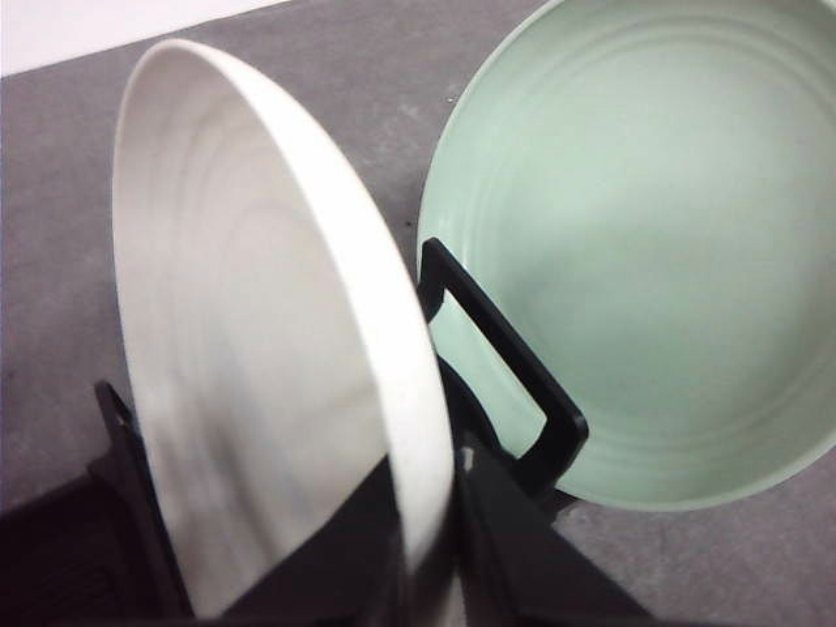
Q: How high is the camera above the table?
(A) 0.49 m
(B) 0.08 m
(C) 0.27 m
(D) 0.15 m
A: (C)
